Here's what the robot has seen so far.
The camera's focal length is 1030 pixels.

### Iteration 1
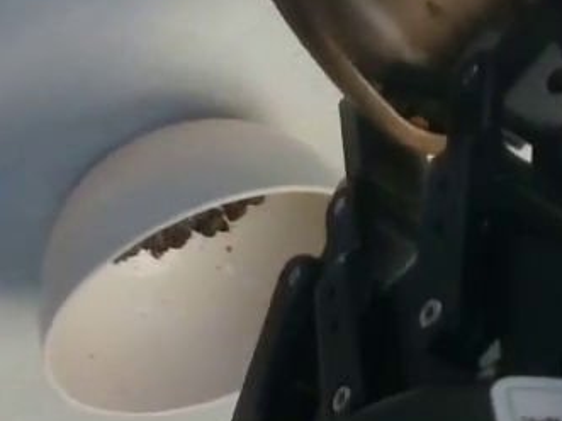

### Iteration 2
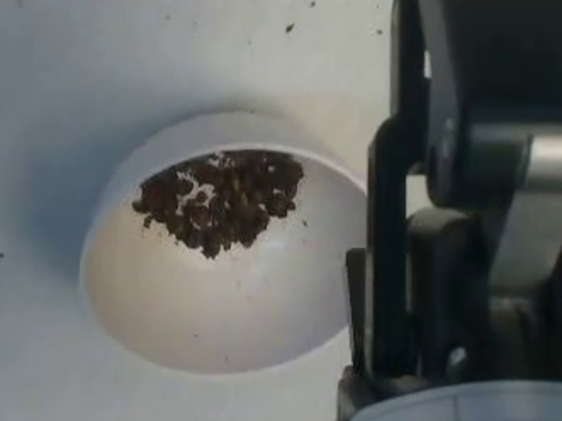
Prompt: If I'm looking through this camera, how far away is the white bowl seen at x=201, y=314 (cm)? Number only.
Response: 43.4

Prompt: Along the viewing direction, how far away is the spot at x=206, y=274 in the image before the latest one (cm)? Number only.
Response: 39.2

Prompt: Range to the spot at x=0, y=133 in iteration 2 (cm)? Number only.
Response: 40.0

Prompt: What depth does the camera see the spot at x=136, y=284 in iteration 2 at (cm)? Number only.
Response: 41.8

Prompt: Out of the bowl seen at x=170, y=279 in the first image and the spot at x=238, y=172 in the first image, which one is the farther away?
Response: bowl seen at x=170, y=279 in the first image

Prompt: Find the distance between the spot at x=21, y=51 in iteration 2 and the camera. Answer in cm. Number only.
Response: 38.1

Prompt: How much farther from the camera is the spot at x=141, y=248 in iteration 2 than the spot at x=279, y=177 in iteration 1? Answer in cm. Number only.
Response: 11.8

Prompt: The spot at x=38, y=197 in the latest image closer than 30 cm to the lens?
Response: No.

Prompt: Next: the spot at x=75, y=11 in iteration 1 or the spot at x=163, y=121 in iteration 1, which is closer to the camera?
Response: spot at x=75, y=11 in iteration 1

